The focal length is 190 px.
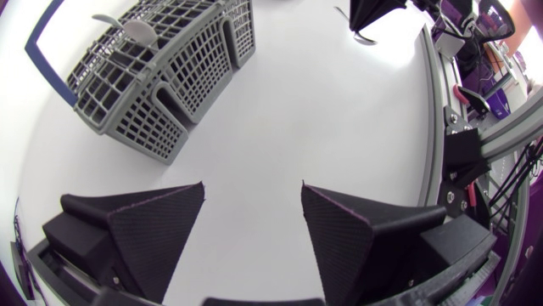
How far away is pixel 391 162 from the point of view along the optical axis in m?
0.208

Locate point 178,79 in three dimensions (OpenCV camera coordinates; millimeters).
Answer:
(-79, -55, 161)

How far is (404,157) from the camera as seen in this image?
0.688 ft

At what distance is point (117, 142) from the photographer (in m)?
0.229

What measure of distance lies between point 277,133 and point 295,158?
0.036 meters

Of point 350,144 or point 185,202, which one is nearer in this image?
point 185,202

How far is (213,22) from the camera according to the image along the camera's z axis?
15.8 centimetres

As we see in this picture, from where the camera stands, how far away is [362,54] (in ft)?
0.890

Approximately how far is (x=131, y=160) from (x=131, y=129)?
11.3 cm

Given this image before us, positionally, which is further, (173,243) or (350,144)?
(350,144)

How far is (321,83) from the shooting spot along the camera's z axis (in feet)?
0.820

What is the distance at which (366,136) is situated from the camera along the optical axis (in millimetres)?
221

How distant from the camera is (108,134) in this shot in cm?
11.1

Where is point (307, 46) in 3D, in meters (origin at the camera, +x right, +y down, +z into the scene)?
(0.070, -0.147, 0.276)

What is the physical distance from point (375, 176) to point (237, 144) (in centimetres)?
17.2

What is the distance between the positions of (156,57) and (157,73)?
1.7 cm

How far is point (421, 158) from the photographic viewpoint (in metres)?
0.207

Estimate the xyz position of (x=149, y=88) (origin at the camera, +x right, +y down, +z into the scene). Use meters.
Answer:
(-0.092, -0.040, 0.133)

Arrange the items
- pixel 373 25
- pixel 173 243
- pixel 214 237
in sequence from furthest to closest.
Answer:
1. pixel 373 25
2. pixel 214 237
3. pixel 173 243

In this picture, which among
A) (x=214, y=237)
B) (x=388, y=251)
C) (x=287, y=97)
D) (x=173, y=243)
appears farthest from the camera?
(x=287, y=97)

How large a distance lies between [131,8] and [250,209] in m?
0.299

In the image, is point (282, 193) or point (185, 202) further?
point (282, 193)

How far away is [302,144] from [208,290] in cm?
20.6
